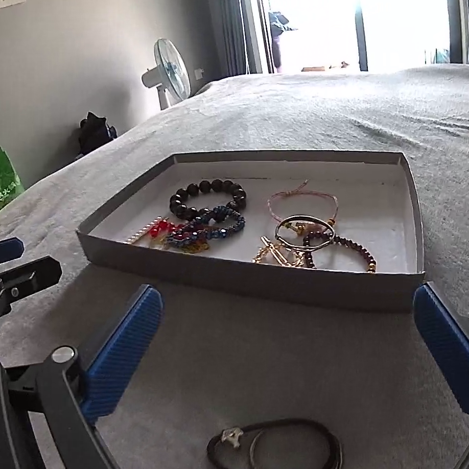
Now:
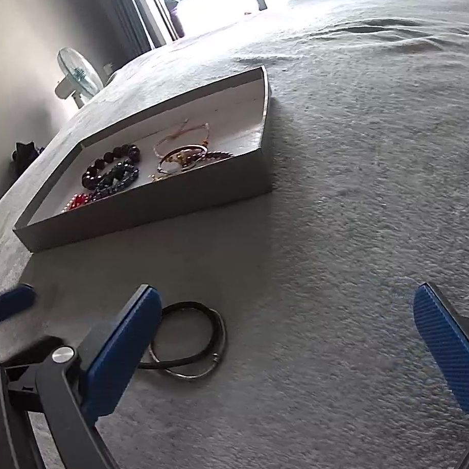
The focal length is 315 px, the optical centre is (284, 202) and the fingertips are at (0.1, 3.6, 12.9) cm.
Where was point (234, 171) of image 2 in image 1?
[378, 286]
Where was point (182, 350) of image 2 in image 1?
out of view
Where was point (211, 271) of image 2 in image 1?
[336, 389]
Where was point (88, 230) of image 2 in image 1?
[171, 273]
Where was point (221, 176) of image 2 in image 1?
[361, 285]
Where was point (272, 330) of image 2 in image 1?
out of view
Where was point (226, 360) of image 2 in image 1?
out of view
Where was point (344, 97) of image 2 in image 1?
out of view
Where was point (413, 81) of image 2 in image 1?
out of view
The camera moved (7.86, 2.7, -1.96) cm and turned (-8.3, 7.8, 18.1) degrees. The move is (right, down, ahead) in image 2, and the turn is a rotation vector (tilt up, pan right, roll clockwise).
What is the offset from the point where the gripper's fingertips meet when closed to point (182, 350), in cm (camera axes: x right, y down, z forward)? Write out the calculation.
Same point in image 1: out of view, so can't triangulate
Depth: about 14.4 cm
Right of the camera: about -5.2 cm
Down from the camera: about 7.7 cm
Offset = (right, down, depth) - fingertips = (-5.2, 7.7, 14.4) - (0.1, 3.6, 12.9) = (-5.3, 4.1, 1.5) cm
Between the fingers? no
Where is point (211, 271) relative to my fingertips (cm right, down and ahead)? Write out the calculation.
Same point in image 1: (336, 389)
Lens distortion: too large to triangulate
Depth: about 18.0 cm
Right of the camera: about -4.3 cm
Down from the camera: about 4.1 cm
Offset = (right, down, depth) - fingertips = (-4.3, 4.1, 18.0) - (0.1, 3.6, 12.9) = (-4.4, 0.5, 5.1) cm
Between the fingers? no
